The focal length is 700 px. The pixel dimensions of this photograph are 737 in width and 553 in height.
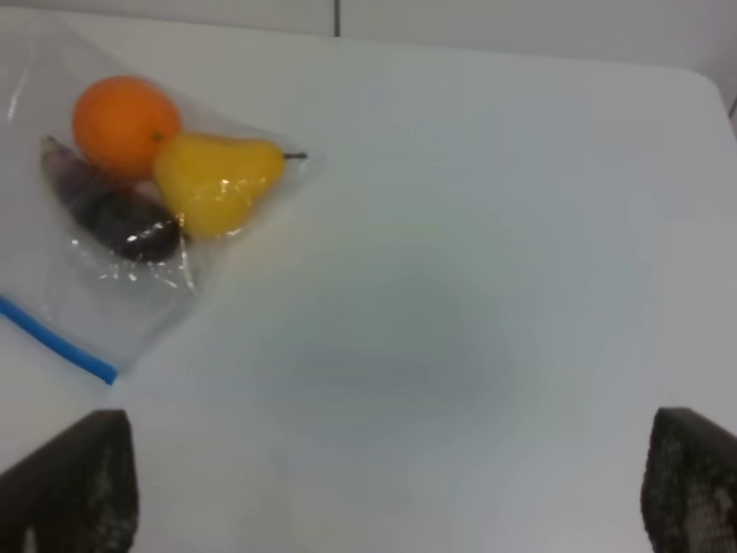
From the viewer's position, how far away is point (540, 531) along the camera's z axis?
384 millimetres

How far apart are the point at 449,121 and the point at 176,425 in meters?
0.339

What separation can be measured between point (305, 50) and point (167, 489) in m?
0.427

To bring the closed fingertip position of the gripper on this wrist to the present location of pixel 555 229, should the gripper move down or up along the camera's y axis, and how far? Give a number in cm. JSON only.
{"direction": "up", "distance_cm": 6.5}

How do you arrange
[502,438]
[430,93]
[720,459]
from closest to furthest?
[720,459], [502,438], [430,93]

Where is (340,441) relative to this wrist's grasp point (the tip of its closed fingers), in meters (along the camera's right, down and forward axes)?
(-0.021, 0.067, 0.292)

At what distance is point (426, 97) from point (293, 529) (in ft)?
1.282

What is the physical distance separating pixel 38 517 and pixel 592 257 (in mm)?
465

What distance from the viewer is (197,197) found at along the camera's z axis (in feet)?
1.583

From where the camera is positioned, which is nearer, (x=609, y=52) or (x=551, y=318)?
(x=551, y=318)

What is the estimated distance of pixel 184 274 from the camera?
19.17 inches

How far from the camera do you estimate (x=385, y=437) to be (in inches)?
16.38

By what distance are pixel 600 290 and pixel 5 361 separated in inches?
15.37

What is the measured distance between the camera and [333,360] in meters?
0.447

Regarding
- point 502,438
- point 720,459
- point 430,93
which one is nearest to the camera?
point 720,459

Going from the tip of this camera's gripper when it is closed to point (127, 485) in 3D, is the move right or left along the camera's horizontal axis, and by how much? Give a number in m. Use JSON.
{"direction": "left", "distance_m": 0.043}

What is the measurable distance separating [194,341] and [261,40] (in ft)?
1.110

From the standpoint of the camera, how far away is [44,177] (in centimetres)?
53.6

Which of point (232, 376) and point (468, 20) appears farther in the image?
point (468, 20)

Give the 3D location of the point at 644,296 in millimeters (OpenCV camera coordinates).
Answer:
(187, 13, 484)

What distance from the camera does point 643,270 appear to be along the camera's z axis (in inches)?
19.67

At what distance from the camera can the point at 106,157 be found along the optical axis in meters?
0.503

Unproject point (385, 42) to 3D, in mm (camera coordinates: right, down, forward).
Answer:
(13, -224, 672)

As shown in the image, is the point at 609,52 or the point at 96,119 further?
the point at 609,52

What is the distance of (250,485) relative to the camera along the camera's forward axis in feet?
1.295

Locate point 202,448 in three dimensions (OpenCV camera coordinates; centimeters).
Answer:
(-9.8, 9.9, 40.8)

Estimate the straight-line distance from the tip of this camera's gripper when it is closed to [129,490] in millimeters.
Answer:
43
